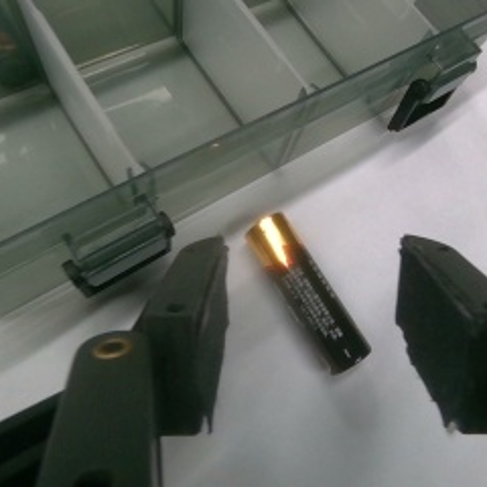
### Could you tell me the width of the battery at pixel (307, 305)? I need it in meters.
0.013 m

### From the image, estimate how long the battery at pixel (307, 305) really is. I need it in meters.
0.050 m

